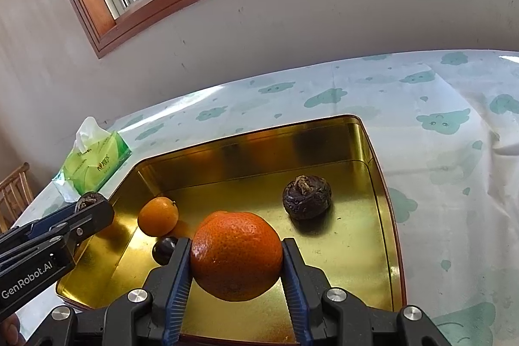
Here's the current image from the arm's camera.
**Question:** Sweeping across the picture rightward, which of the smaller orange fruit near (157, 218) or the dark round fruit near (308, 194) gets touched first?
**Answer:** the smaller orange fruit

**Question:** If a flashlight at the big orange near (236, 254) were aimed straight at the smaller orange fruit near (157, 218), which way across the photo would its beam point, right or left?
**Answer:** left

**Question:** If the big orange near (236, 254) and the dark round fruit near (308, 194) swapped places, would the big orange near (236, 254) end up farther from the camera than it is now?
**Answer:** yes

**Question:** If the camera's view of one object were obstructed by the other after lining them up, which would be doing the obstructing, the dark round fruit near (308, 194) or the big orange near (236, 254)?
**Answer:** the big orange

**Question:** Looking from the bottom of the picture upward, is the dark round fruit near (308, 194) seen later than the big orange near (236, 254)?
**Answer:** yes

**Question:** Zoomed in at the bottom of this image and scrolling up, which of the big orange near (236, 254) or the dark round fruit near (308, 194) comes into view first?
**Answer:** the big orange

